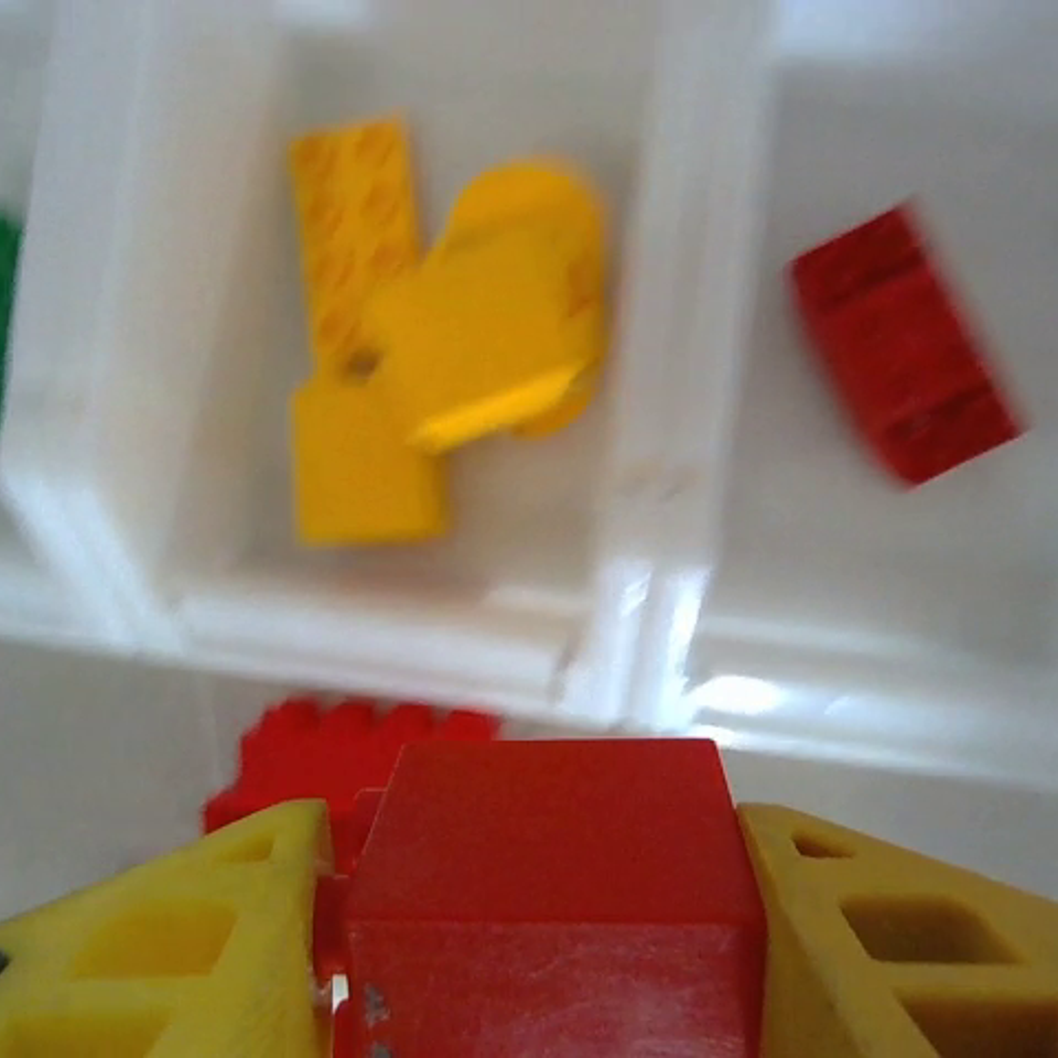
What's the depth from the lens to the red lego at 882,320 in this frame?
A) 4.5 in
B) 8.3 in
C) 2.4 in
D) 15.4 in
B
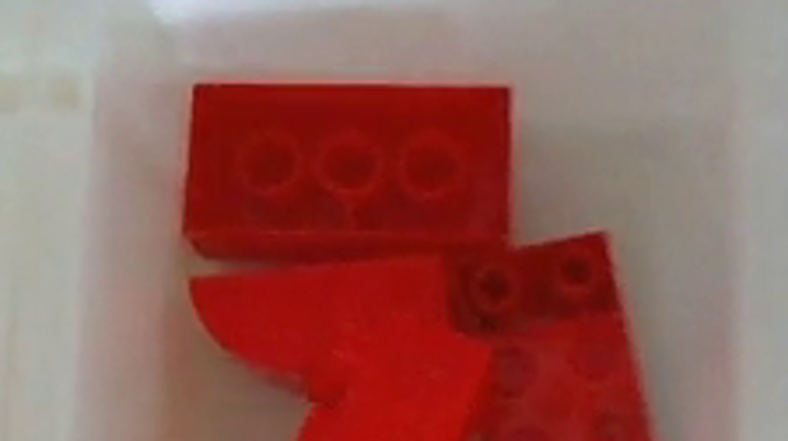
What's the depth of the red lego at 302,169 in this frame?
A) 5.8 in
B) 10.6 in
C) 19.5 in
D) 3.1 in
B
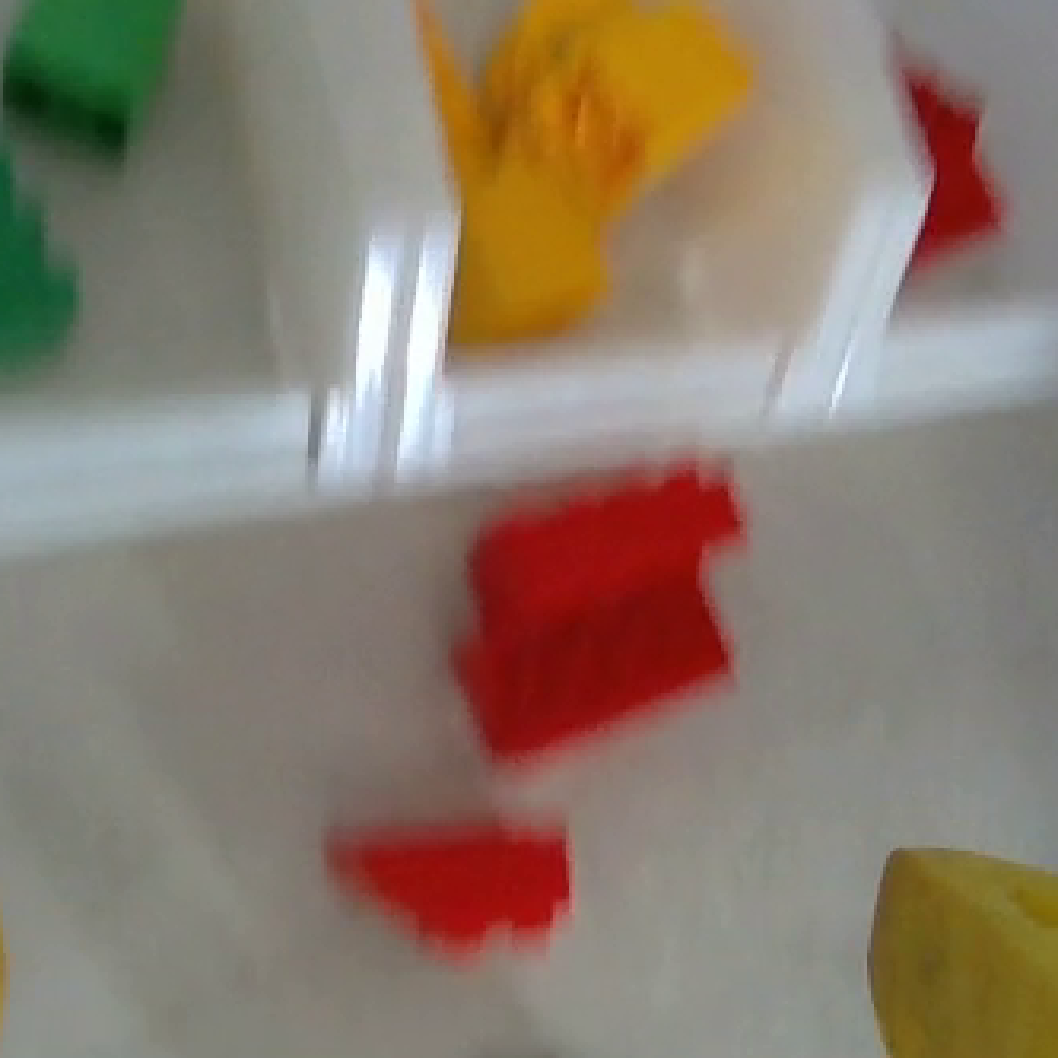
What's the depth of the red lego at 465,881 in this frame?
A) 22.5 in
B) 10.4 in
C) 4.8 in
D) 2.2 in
B
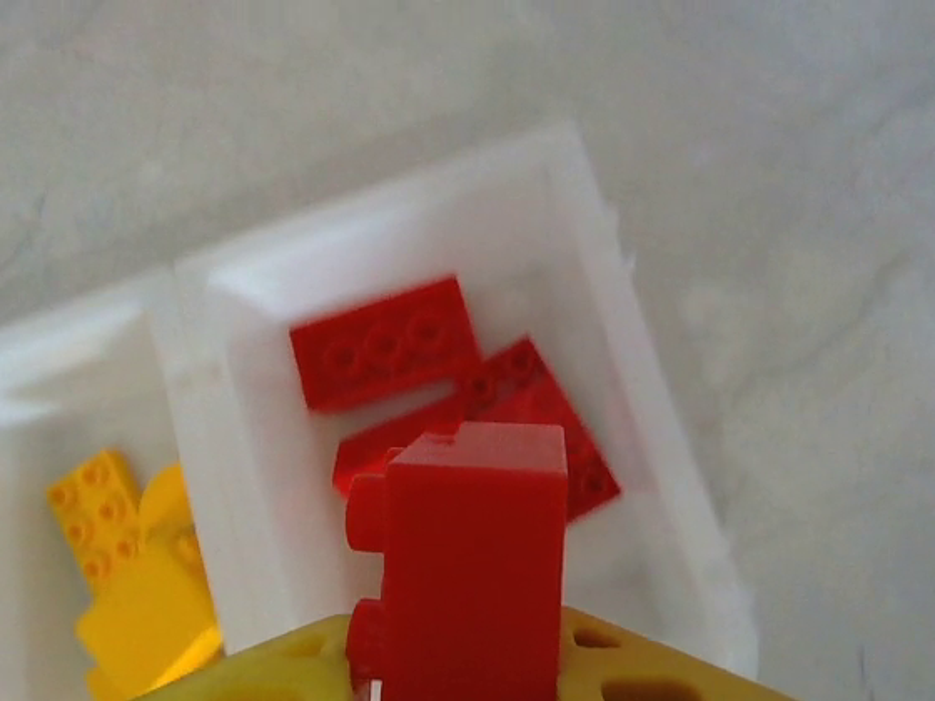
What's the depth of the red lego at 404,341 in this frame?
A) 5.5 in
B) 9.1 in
B
